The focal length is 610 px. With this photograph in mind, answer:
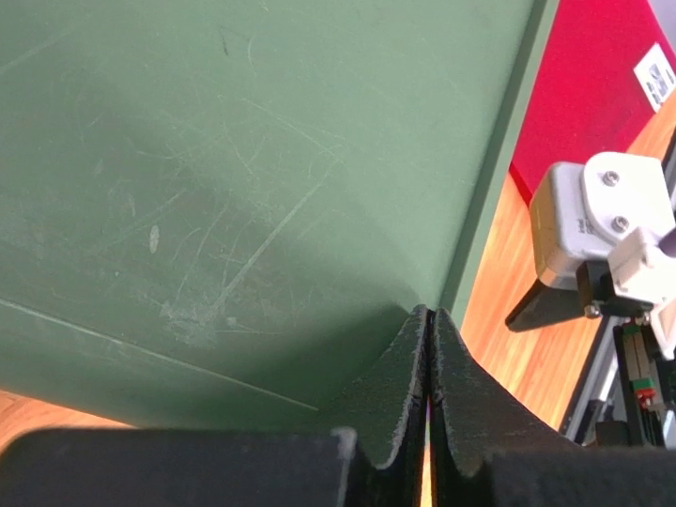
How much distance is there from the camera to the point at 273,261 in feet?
0.413

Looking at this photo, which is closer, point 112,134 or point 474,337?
point 112,134

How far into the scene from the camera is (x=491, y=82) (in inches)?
6.54

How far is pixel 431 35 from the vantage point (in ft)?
0.504

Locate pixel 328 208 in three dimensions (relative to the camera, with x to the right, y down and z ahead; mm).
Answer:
(-2, -10, 134)

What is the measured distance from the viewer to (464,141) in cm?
15.9

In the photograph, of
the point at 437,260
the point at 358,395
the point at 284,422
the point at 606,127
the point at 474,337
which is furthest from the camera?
the point at 606,127

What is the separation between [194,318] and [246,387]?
0.055 ft

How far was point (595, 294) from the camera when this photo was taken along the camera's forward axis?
189 mm

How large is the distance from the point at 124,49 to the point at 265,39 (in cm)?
2.8

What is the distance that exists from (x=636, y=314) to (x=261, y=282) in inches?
5.42

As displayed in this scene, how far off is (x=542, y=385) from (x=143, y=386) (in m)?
0.449

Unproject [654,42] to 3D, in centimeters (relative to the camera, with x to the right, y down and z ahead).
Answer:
(34.1, -22.8, 61.1)

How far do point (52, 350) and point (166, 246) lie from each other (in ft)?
0.080

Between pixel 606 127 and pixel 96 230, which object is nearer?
pixel 96 230

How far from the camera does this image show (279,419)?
12.4 centimetres

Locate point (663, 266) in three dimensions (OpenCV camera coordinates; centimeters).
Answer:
(10.1, 0.4, 17.6)

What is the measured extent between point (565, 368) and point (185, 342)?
473 millimetres

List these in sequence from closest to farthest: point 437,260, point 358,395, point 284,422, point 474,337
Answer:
point 358,395 → point 284,422 → point 437,260 → point 474,337

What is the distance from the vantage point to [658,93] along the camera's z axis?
0.609 metres

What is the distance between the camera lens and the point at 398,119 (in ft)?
0.481

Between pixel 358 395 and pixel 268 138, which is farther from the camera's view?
pixel 268 138

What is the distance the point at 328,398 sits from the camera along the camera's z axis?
13.0cm
